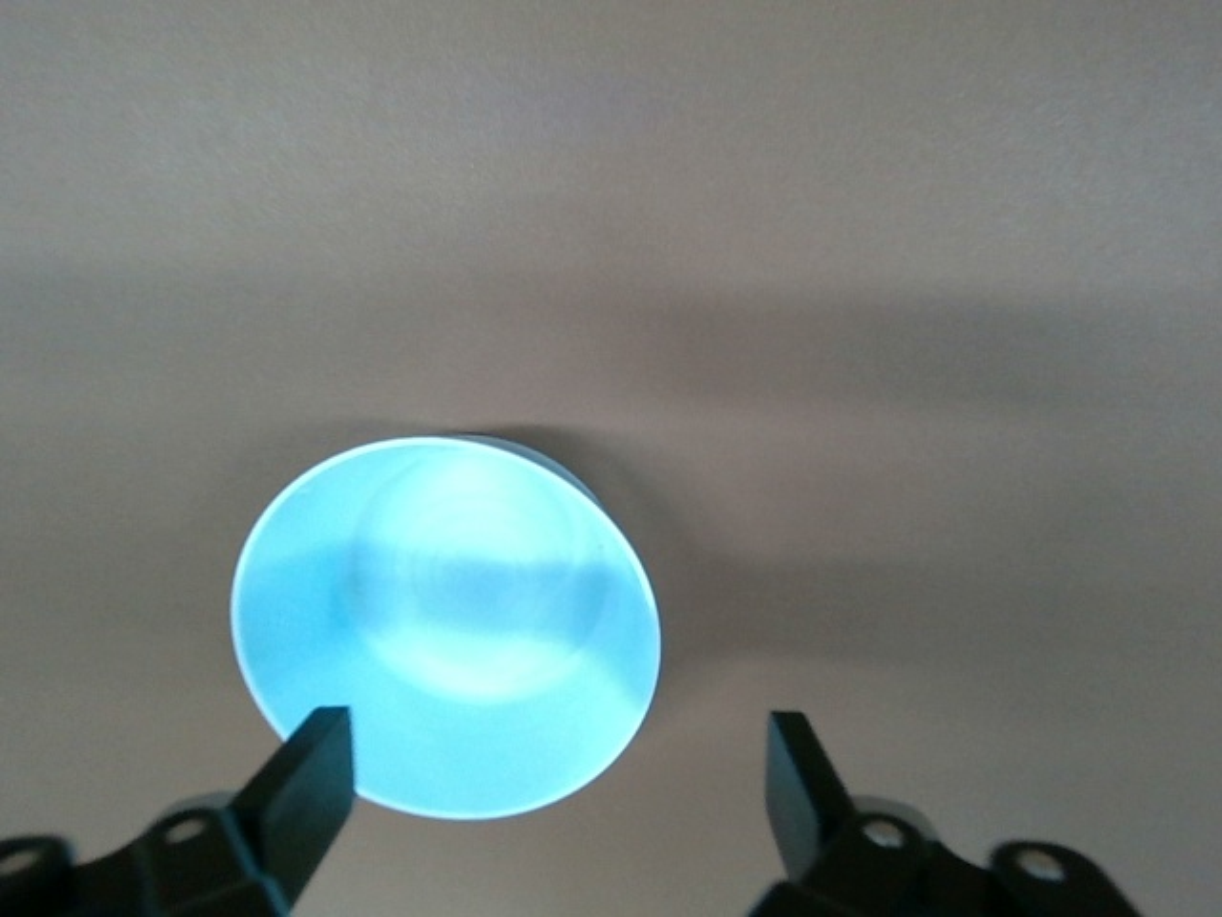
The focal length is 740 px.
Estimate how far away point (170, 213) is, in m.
0.22
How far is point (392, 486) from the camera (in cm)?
23.7
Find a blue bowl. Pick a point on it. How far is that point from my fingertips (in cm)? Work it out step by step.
Where the fingertips would meet: pixel (567, 730), depth ≈ 16.4 cm
Blue bowl: pixel (443, 587), depth ≈ 24.9 cm
Ahead = object depth − fingertip depth = 24.9 − 16.4 = 8.5 cm
Right of the fingertips ≈ -4.7 cm
Down from the fingertips ≈ -1.7 cm
Straight-line distance = √(ahead² + right² + down²) = √(8.5² + (-4.7)² + (-1.7)²) = 9.9 cm
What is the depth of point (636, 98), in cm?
20.5
